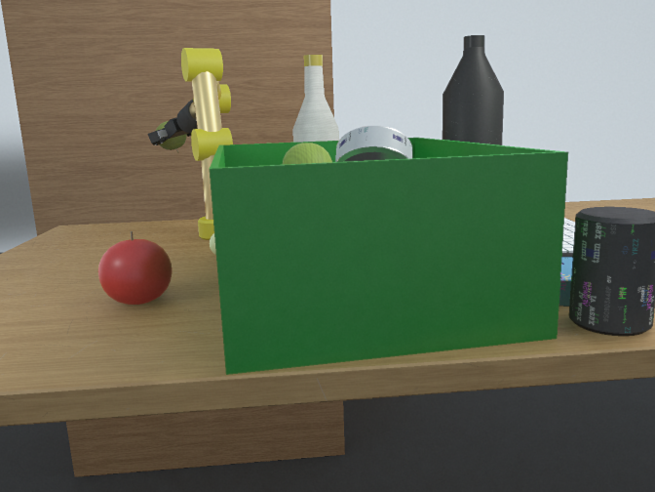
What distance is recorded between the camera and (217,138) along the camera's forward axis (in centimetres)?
95.6

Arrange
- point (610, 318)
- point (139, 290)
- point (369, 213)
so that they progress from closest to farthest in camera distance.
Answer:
1. point (369, 213)
2. point (610, 318)
3. point (139, 290)

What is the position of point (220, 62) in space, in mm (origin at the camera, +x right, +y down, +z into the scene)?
(-182, -312, 957)

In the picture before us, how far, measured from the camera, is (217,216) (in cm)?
43.6

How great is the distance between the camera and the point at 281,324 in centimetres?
46.4

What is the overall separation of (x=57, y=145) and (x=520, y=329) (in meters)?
1.471

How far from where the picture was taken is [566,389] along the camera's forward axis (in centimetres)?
224.7

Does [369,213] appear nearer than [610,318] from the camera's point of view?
Yes

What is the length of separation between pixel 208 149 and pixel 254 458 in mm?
1245

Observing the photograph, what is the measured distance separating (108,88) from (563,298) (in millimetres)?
1383

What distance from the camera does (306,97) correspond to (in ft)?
2.963

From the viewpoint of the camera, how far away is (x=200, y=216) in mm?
1658

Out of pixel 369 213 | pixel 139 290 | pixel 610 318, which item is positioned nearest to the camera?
pixel 369 213

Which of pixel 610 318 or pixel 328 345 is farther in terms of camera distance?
pixel 610 318

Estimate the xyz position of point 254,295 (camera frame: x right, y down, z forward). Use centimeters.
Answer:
(-5.9, 4.0, 45.5)

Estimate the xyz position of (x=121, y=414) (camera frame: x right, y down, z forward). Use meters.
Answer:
(-0.169, 0.138, 0.461)

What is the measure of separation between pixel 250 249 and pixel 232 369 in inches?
4.06

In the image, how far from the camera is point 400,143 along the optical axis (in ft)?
1.939

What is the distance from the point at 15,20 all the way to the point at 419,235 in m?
1.500

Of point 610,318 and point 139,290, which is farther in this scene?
point 139,290

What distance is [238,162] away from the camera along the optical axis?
816 millimetres

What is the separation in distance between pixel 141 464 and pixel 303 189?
5.492 ft

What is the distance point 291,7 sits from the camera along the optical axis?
1.549 meters
